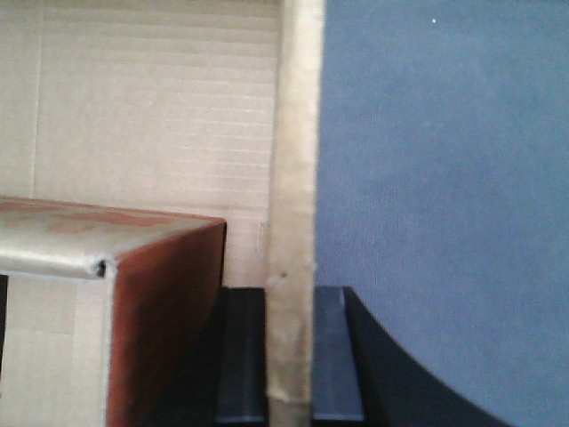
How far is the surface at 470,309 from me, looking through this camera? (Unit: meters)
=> 0.456m.
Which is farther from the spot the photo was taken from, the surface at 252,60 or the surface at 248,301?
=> The surface at 252,60.
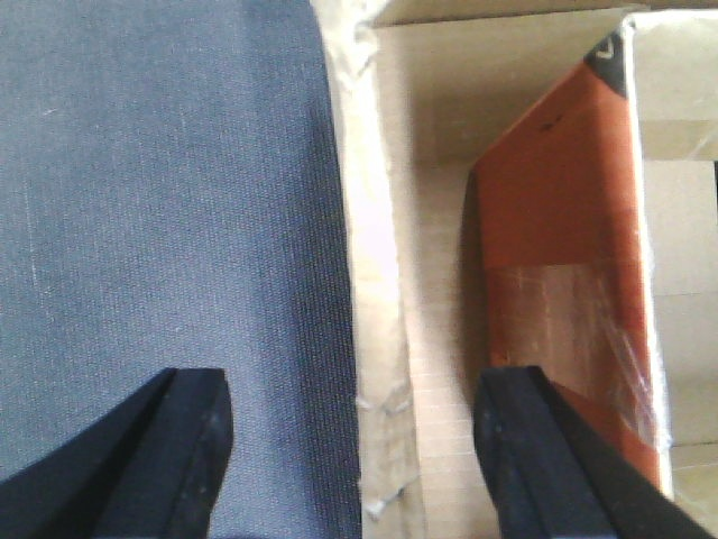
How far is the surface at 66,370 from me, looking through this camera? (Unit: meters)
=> 0.289m.
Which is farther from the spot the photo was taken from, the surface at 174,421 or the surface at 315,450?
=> The surface at 315,450.
